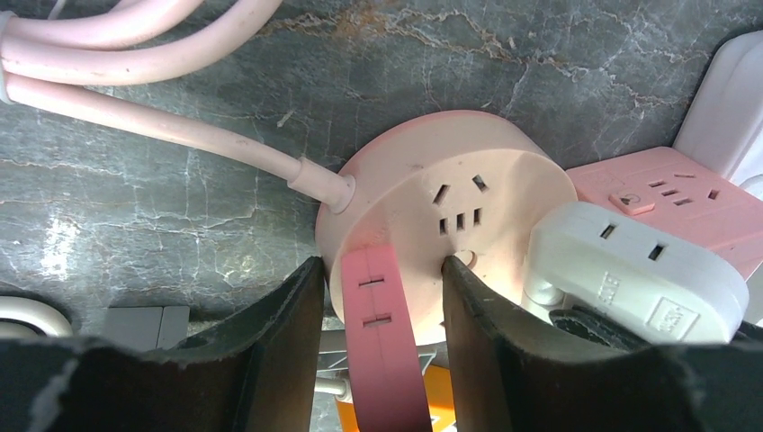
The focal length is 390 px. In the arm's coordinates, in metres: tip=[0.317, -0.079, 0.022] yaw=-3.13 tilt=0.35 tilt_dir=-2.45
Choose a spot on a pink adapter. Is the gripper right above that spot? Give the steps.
Pink adapter: at (650, 184)
Spot straight below the gripper: (370, 234)
Gap right in the picture ≈ 0.115 m
Gap up in the picture ≈ 0.018 m
Picture right, in the arm's axes = (cos(yaw), sin(yaw)) = (cos(-3.13), sin(-3.13)) = (-1.000, -0.012)
Picture up, in the arm's axes = (-sin(yaw), cos(yaw)) = (0.012, -1.000)
Move = gap right × picture right + gap up × picture up = 0.115 × (-1.000, -0.012) + 0.018 × (0.012, -1.000) = (-0.115, -0.019) m
New position = tip + move = (0.317, -0.079) + (-0.115, -0.019) = (0.202, -0.098) m
Distance to move = √((-0.115)² + (-0.019)²) = 0.117 m
Lined up (within 0.02 m)? 0.117 ≥ 0.02, so no
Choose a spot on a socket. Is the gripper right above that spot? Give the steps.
Socket: at (459, 184)
Spot straight below the gripper: (370, 234)
Gap right in the picture ≈ 0.022 m
Gap up in the picture ≈ 0.040 m
Picture right, in the arm's axes = (cos(yaw), sin(yaw)) = (cos(-3.13), sin(-3.13)) = (-1.000, -0.012)
Picture up, in the arm's axes = (-sin(yaw), cos(yaw)) = (0.012, -1.000)
Move = gap right × picture right + gap up × picture up = 0.022 × (-1.000, -0.012) + 0.040 × (0.012, -1.000) = (-0.022, -0.040) m
New position = tip + move = (0.317, -0.079) + (-0.022, -0.040) = (0.295, -0.119) m
Distance to move = √((-0.022)² + (-0.040)²) = 0.046 m
Lined up (within 0.02 m)? 0.046 ≥ 0.02, so no
